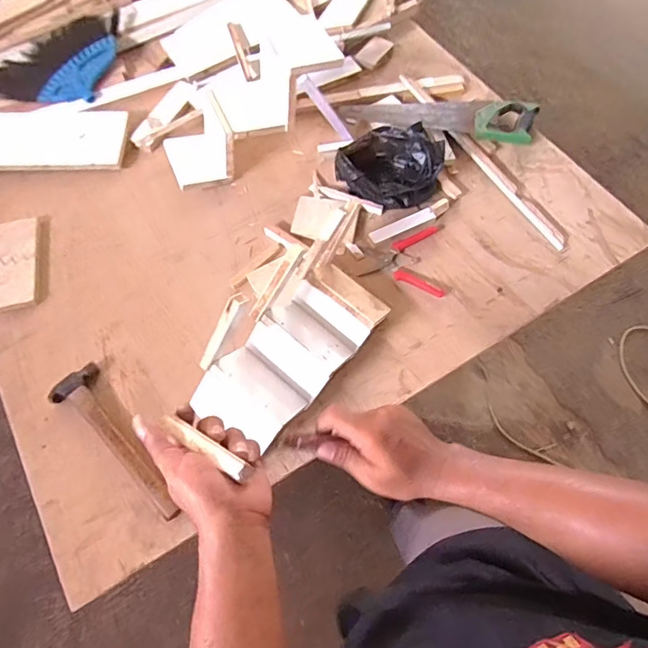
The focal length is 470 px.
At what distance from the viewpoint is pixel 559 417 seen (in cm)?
146.9

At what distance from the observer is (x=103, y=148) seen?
1.007 metres

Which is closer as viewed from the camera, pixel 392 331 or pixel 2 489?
pixel 392 331

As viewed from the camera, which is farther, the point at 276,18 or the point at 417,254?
the point at 276,18

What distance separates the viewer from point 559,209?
93.4cm

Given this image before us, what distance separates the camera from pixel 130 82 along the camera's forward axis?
3.597 feet

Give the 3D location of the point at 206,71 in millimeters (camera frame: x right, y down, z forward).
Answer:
(-268, -573, 1074)

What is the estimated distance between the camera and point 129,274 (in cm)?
91.0

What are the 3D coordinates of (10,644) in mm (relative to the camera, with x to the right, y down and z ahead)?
(-802, 819, 1209)

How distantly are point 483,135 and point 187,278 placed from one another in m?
0.670

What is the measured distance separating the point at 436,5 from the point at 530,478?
2.470 m

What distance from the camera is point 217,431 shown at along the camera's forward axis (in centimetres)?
44.4

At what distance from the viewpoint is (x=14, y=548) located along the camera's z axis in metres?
1.293

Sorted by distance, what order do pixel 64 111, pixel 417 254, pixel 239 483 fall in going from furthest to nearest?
pixel 64 111
pixel 417 254
pixel 239 483

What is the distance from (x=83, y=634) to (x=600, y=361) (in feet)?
5.535

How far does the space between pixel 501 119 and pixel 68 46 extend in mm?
1009

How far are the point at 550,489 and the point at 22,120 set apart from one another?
121.9cm

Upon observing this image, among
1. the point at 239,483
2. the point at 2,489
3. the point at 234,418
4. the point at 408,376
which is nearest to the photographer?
the point at 239,483

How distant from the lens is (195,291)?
89.3 cm

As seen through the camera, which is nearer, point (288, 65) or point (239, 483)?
point (239, 483)

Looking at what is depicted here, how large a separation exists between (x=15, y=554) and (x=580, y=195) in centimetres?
165.3

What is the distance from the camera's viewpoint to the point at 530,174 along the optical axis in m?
0.969

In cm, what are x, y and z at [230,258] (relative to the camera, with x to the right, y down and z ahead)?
(-18.1, -12.7, 91.8)
